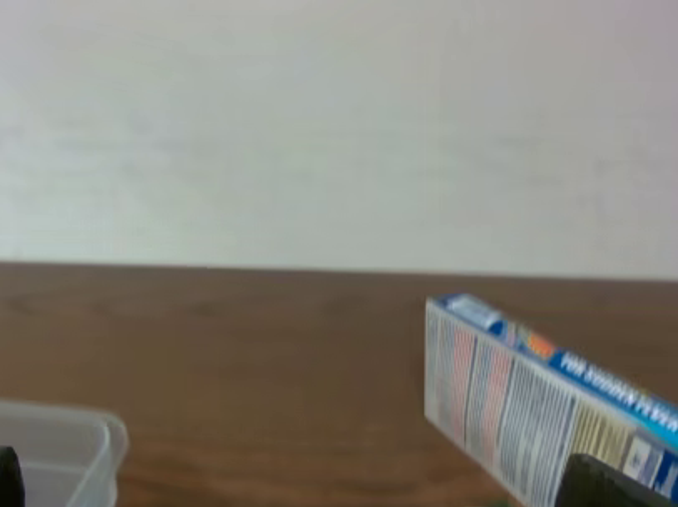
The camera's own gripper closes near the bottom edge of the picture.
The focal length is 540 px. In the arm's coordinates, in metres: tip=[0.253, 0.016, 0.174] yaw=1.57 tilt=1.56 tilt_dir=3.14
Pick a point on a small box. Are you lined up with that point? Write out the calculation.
Small box: pixel (525, 402)
Where the gripper would land if it went straight down: below the image
Error right in the image ≈ 0.125 m
Error up in the image ≈ 0.173 m
Image right, in the arm's axes = (cos(yaw), sin(yaw)) = (cos(1.57), sin(1.57)) = (0.001, 1.000)
Image up, in the arm's axes = (-sin(yaw), cos(yaw)) = (-1.000, 0.001)
Move = error right × image right + error up × image up = 0.125 × (0.001, 1.000) + 0.173 × (-1.000, 0.001) = (-0.173, 0.125) m
New position = tip + move = (0.253, 0.016) + (-0.173, 0.125) = (0.080, 0.141) m
Distance to move = √((-0.173)² + 0.125²) = 0.213 m
Lined up (within 0.02 m)? 0.213 ≥ 0.02, so no
